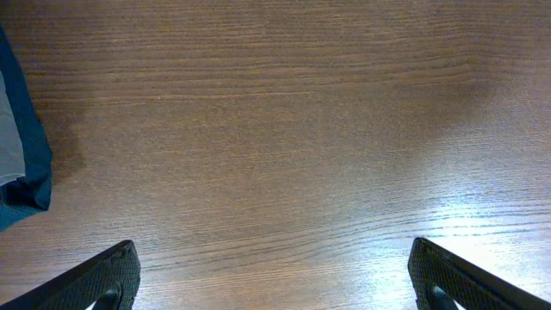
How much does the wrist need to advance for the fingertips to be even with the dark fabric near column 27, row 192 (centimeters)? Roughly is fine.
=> 11 cm forward.
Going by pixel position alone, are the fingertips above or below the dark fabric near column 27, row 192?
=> In the photo, the fingertips are below the dark fabric near column 27, row 192.
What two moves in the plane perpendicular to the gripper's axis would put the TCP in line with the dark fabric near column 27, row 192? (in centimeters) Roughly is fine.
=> Shift 19 cm left and 5 cm down.
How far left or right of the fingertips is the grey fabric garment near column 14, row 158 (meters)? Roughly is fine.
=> Best guess: 0.19 m left.
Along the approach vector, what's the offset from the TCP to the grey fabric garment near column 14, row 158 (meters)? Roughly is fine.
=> 0.10 m from the fingertips.
